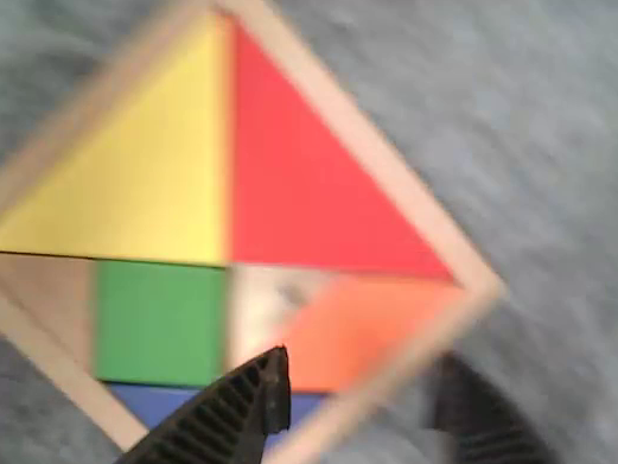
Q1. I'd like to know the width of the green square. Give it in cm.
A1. Approx. 3.6 cm.

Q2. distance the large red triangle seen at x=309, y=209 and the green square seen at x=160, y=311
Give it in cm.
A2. Approx. 5.3 cm.

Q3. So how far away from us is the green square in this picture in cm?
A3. Approx. 15.7 cm.

